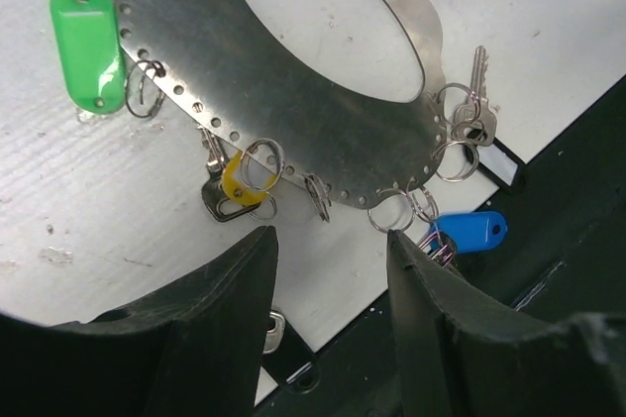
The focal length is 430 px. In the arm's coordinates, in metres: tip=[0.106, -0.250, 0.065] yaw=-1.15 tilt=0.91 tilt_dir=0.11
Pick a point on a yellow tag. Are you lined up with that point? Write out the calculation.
Yellow tag: pixel (241, 194)
Going straight down, the gripper lands at: (293, 219)
Gap right in the image ≈ -0.024 m
Gap up in the image ≈ 0.012 m
Image right, in the arm's axes = (cos(yaw), sin(yaw)) = (cos(-1.15), sin(-1.15)) = (0.408, -0.913)
Image up, in the arm's axes = (-sin(yaw), cos(yaw)) = (0.913, 0.408)
Move = gap right · image right + gap up · image up = -0.024 · (0.408, -0.913) + 0.012 · (0.913, 0.408) = (0.001, 0.027) m
Target = tip + move = (0.106, -0.250) + (0.001, 0.027) = (0.107, -0.223) m
Distance to move = √(0.001² + 0.027²) = 0.027 m
Lined up (within 0.02 m)? 0.027 ≥ 0.02, so no
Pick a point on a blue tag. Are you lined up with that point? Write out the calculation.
Blue tag: pixel (477, 229)
Going straight down, the gripper lands at: (293, 219)
Gap right in the image ≈ 0.101 m
Gap up in the image ≈ -0.008 m
Image right, in the arm's axes = (cos(yaw), sin(yaw)) = (cos(-1.15), sin(-1.15)) = (0.408, -0.913)
Image up, in the arm's axes = (-sin(yaw), cos(yaw)) = (0.913, 0.408)
Move = gap right · image right + gap up · image up = 0.101 · (0.408, -0.913) + (-0.008) · (0.913, 0.408) = (0.034, -0.095) m
Target = tip + move = (0.106, -0.250) + (0.034, -0.095) = (0.140, -0.345) m
Distance to move = √(0.034² + (-0.095)²) = 0.101 m
Lined up (within 0.02 m)? 0.101 ≥ 0.02, so no
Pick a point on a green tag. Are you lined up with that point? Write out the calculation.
Green tag: pixel (83, 16)
Going straight down, the gripper lands at: (293, 219)
Gap right in the image ≈ -0.084 m
Gap up in the image ≈ 0.081 m
Image right, in the arm's axes = (cos(yaw), sin(yaw)) = (cos(-1.15), sin(-1.15)) = (0.408, -0.913)
Image up, in the arm's axes = (-sin(yaw), cos(yaw)) = (0.913, 0.408)
Move = gap right · image right + gap up · image up = -0.084 · (0.408, -0.913) + 0.081 · (0.913, 0.408) = (0.040, 0.110) m
Target = tip + move = (0.106, -0.250) + (0.040, 0.110) = (0.146, -0.140) m
Distance to move = √(0.040² + 0.110²) = 0.117 m
Lined up (within 0.02 m)? 0.117 ≥ 0.02, so no
